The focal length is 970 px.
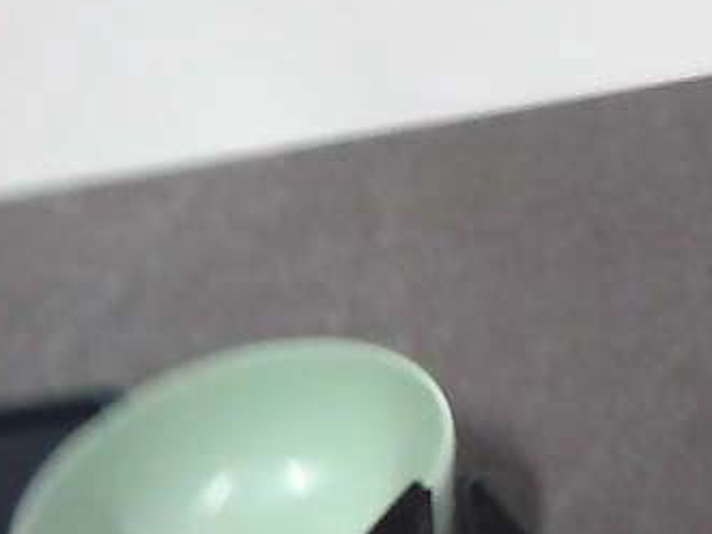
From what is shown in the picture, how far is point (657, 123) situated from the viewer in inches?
24.61

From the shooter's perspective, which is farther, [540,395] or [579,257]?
[579,257]

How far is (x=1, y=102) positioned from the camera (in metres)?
0.773

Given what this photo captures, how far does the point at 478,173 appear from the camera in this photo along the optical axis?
2.045 feet

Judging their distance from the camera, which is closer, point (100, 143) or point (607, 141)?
point (607, 141)

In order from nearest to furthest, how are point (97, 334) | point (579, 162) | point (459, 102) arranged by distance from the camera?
point (97, 334), point (579, 162), point (459, 102)

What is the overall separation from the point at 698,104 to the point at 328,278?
291 mm

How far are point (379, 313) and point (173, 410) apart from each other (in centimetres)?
18.4

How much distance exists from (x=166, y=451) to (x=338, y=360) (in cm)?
6.1

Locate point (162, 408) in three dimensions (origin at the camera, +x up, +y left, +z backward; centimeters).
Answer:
(-4.5, 6.1, -31.7)

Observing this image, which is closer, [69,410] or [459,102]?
[69,410]

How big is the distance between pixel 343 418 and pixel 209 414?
0.044 meters

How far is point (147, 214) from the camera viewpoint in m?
0.696

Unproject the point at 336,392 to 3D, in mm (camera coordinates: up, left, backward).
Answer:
(-41, 6, -319)

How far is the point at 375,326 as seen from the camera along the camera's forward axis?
0.476 metres

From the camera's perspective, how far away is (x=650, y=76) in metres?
0.692

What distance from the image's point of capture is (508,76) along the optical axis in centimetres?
70.7

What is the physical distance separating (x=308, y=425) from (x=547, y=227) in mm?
249

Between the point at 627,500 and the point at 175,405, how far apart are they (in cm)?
15.5

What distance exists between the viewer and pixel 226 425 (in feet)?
1.067

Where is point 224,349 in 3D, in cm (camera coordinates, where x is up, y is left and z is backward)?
(-4.1, 6.5, -49.3)

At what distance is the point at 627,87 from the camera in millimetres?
697

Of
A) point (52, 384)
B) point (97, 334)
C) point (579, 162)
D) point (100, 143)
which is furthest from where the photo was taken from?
point (100, 143)
